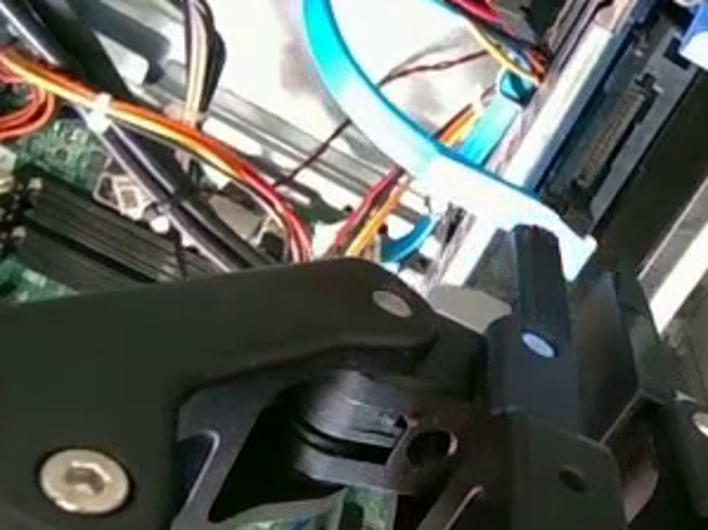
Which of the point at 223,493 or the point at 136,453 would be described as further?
the point at 223,493

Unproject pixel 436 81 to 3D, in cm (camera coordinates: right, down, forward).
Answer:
(2.9, -6.3, 33.2)

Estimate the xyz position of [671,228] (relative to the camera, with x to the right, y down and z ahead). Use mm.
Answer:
(62, -7, 179)

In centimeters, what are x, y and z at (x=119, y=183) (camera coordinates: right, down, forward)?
(-7.8, -2.7, 33.6)

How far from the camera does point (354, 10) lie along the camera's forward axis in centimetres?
32.7

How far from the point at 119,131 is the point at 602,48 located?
0.462 ft

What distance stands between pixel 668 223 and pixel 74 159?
0.772ft

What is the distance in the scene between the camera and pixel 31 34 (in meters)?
0.242

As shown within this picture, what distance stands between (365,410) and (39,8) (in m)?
0.170

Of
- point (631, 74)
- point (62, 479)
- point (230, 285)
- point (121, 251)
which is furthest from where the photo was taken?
point (121, 251)

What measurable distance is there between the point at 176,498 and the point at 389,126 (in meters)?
0.105

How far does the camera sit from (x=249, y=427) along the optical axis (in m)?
0.099

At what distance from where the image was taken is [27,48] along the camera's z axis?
252mm

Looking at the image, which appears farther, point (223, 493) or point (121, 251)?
point (121, 251)

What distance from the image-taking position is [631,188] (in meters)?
0.178

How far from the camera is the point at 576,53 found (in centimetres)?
17.8

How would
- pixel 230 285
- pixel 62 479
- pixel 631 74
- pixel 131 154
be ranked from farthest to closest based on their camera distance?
pixel 131 154 → pixel 631 74 → pixel 230 285 → pixel 62 479

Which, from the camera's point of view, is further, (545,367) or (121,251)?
(121,251)

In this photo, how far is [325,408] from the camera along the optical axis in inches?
4.25

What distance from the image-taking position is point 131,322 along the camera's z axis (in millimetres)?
92

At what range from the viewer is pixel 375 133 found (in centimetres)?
17.1

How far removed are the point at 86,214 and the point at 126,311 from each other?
0.268 m

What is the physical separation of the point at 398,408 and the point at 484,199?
7.1 centimetres
